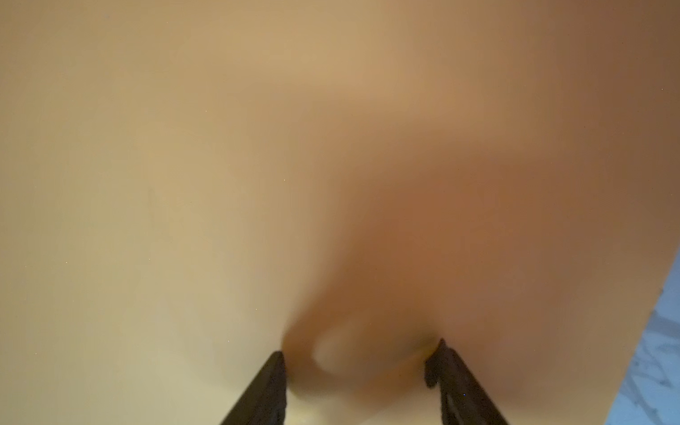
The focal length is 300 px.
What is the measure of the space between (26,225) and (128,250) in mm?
29

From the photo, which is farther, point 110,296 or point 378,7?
point 110,296

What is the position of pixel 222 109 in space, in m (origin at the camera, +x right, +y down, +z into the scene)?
(-0.030, -0.025, 0.080)

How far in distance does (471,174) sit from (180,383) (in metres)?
0.11

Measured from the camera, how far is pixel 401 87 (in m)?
0.08

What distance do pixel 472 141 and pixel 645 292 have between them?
0.07 m

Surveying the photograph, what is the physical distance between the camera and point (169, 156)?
0.08 metres

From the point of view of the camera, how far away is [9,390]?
10.5 centimetres

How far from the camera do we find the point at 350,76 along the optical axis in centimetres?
7.7

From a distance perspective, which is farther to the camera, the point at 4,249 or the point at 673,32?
the point at 4,249

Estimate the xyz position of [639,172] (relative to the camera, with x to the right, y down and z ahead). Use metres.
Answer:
(0.084, -0.010, 0.078)

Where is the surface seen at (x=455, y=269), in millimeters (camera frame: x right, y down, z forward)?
(34, 15, 88)

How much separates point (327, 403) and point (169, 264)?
6.3 cm

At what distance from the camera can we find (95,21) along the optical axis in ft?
0.25

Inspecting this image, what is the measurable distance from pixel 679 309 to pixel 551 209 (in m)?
0.05

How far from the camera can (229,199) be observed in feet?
0.28

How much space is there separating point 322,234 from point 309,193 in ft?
0.04

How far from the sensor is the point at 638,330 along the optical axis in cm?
8.9

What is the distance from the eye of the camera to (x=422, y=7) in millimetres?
73

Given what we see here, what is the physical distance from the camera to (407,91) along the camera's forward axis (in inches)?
3.04
